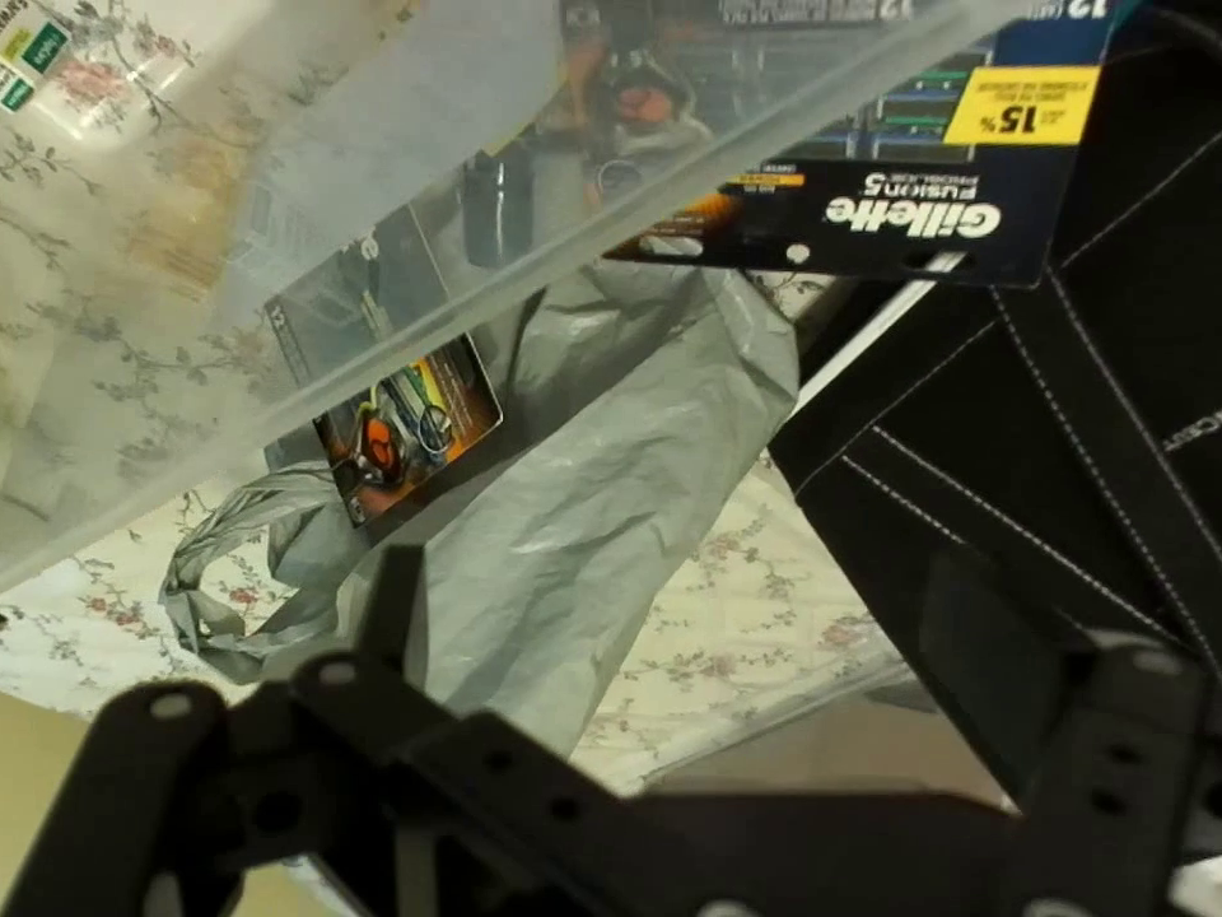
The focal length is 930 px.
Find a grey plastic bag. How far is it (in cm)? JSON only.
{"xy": [646, 364], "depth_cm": 42.1}
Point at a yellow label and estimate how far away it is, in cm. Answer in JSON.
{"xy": [1025, 103], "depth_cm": 35.1}
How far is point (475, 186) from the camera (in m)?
0.252
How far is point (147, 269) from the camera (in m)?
0.567
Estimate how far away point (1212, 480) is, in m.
0.431
